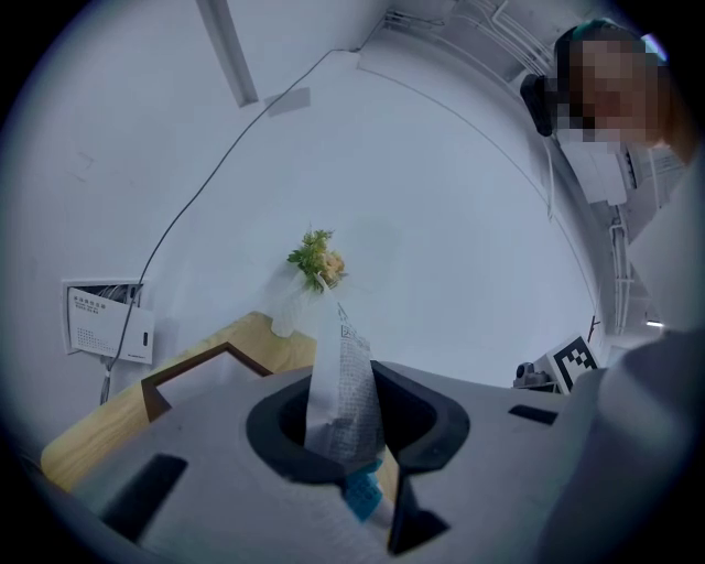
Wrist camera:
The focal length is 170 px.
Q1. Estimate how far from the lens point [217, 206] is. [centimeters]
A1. 47.5

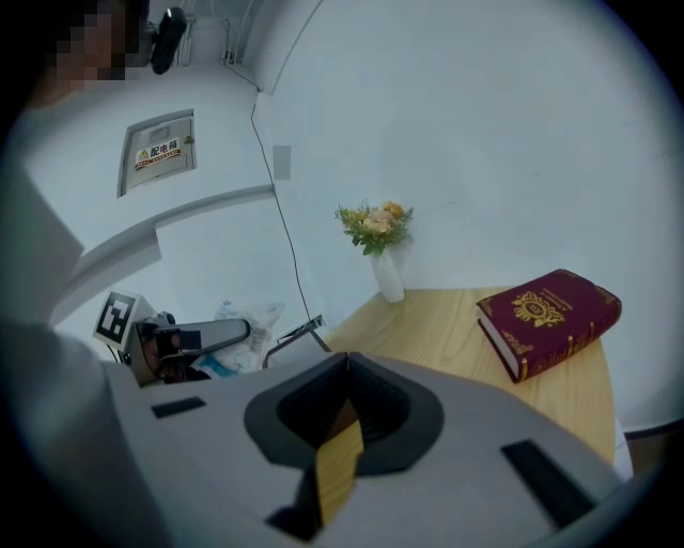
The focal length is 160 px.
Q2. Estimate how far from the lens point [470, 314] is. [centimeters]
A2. 29.5

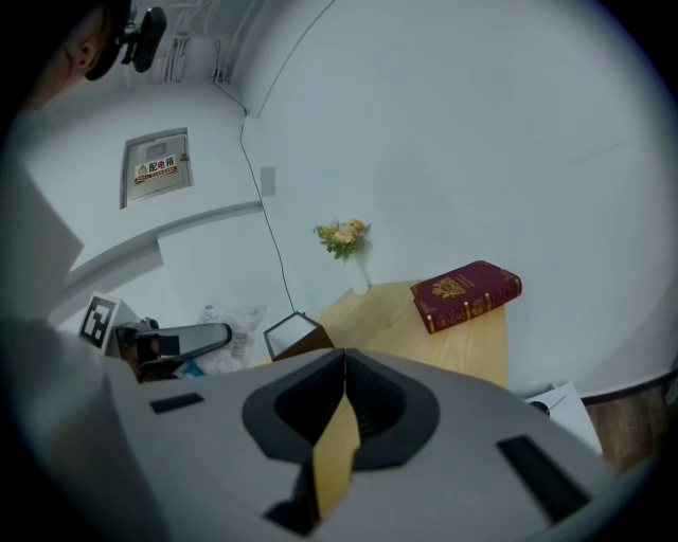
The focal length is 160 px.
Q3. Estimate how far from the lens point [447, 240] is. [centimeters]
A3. 42.8

